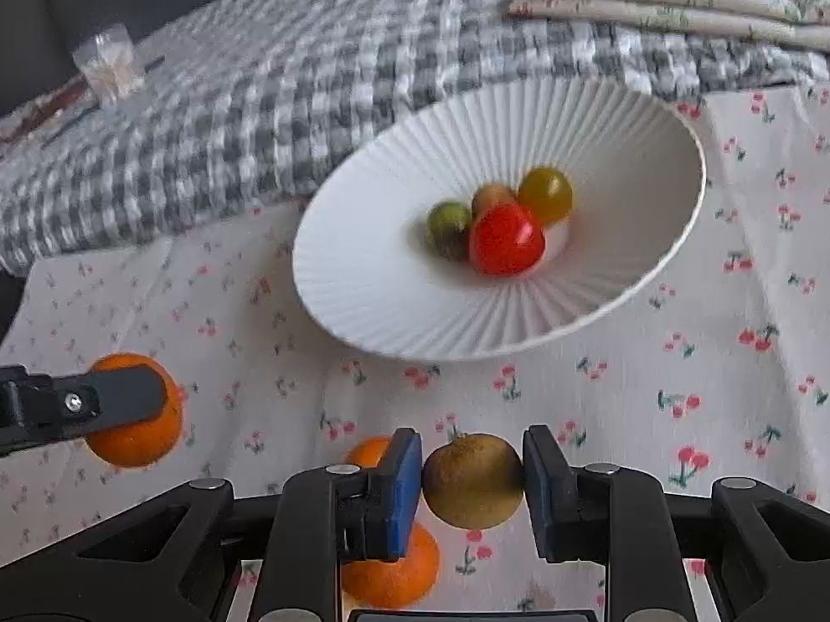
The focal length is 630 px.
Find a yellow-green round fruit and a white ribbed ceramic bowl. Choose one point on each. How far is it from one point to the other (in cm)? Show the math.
Yellow-green round fruit: at (545, 192), depth ≈ 31.8 cm
White ribbed ceramic bowl: at (389, 291), depth ≈ 31.3 cm
Gap across the image ≈ 9.4 cm
Depth gap = 31.8 − 31.3 = 0.5 cm
Distance = √(gap across the image² + depth gap²) = √(9.4² + 0.5²) = 9.4 cm
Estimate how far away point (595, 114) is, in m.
0.348
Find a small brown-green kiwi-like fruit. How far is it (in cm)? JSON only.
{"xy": [471, 482], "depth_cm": 12.3}
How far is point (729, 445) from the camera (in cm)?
22.2
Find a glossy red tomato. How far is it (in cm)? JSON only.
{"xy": [506, 239], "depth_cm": 30.1}
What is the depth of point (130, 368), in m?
0.181
